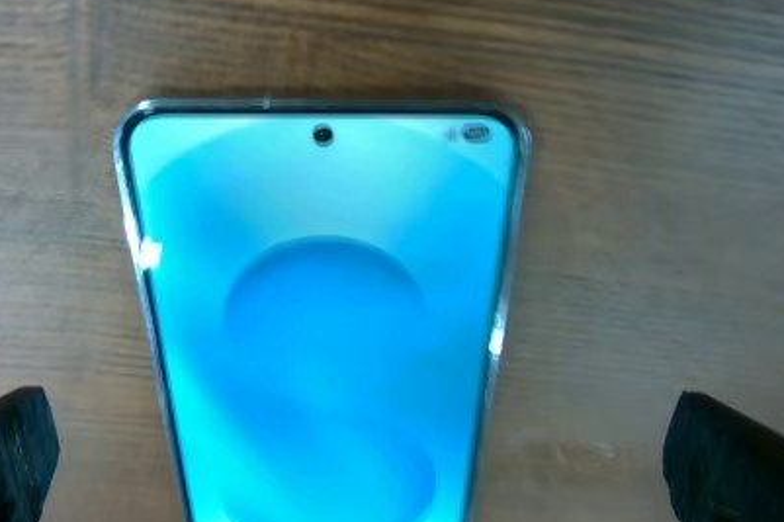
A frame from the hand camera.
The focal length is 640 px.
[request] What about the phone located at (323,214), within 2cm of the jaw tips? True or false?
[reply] false
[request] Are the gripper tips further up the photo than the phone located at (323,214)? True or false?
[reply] false
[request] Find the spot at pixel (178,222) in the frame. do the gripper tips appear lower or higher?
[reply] lower
